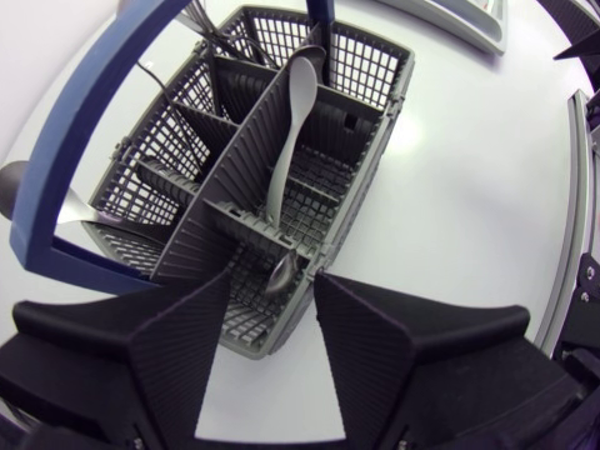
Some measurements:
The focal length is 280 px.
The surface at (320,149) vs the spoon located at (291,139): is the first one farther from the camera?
yes

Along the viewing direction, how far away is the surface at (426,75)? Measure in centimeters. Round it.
29 centimeters

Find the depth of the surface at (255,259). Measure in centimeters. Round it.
25 centimeters

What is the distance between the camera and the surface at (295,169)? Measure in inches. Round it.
10 inches

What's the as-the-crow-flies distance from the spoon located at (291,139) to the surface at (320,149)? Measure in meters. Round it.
0.06 meters

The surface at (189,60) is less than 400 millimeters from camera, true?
yes

